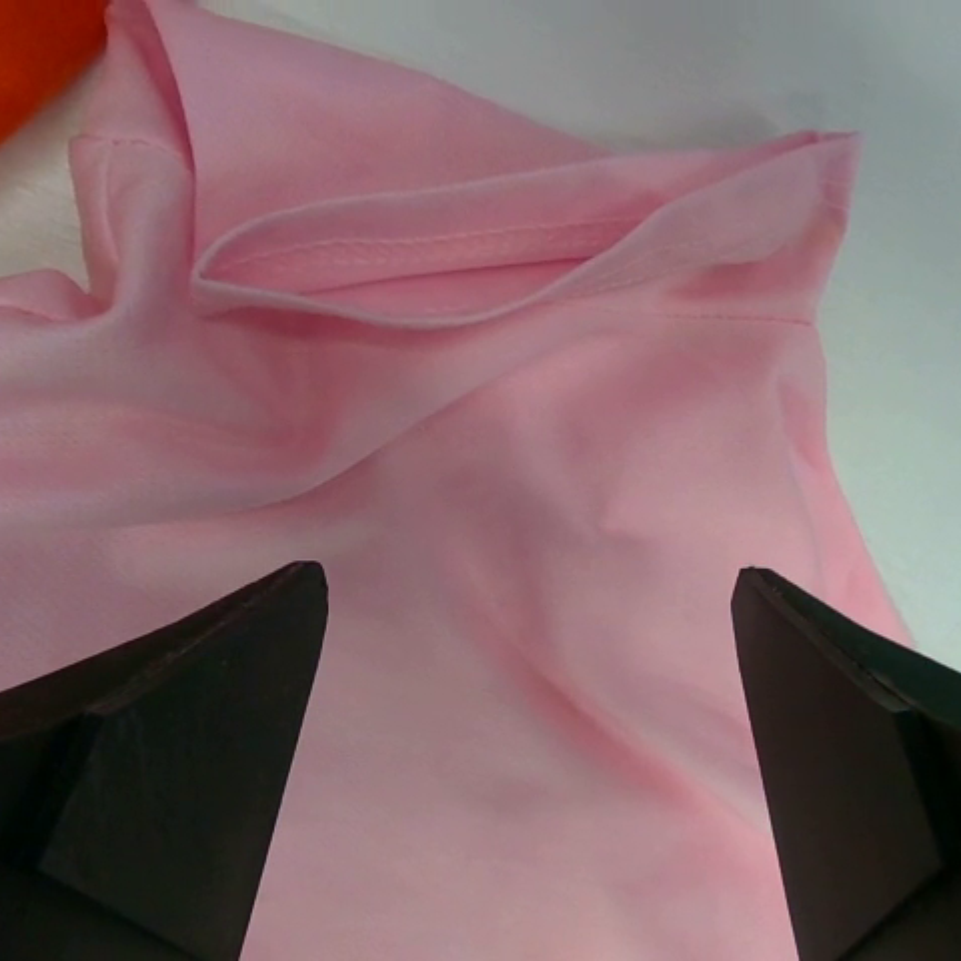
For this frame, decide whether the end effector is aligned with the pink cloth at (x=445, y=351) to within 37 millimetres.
yes
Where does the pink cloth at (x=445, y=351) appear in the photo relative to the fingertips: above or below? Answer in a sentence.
The pink cloth at (x=445, y=351) appears above the fingertips in the photo.
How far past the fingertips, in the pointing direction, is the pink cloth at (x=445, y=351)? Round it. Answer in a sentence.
Depth-wise, along the approach, the pink cloth at (x=445, y=351) lies in front of the fingers by 5 centimetres.
